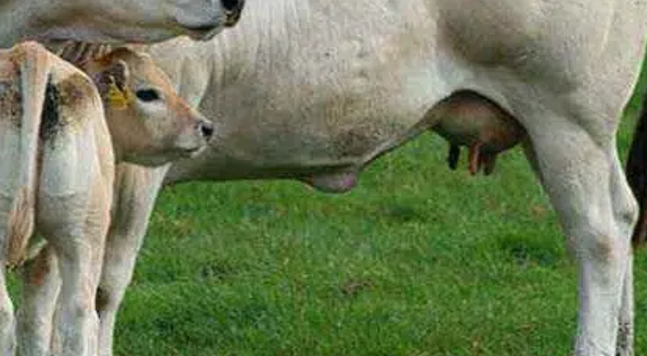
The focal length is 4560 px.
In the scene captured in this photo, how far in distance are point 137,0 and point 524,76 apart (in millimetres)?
2149

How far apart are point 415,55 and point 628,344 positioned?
1.53 m

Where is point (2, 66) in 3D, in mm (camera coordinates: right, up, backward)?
(-1004, 348, -14234)

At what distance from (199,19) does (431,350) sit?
2.72 meters

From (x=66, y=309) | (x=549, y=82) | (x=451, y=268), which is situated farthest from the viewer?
(x=451, y=268)

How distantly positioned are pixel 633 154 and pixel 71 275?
14.5 feet

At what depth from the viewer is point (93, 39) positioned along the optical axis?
15697 mm

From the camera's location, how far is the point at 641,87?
29.7 m

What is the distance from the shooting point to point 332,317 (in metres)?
18.5

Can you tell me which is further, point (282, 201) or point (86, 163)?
point (282, 201)

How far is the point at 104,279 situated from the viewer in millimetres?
16307

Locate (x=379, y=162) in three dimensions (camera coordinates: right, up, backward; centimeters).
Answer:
(32, 9, -2551)

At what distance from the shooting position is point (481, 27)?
16803 millimetres

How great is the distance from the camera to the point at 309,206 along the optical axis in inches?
911

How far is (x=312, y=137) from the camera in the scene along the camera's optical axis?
659 inches

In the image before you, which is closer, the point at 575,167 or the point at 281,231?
the point at 575,167

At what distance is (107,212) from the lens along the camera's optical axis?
14.5 meters

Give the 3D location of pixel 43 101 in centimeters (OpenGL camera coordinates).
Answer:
(-86, 23, -1390)

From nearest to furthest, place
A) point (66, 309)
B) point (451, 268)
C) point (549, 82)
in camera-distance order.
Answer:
1. point (66, 309)
2. point (549, 82)
3. point (451, 268)

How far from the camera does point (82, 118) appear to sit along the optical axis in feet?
46.5

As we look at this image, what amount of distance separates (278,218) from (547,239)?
5.67ft

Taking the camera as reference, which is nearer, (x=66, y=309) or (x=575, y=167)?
(x=66, y=309)

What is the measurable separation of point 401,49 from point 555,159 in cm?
78
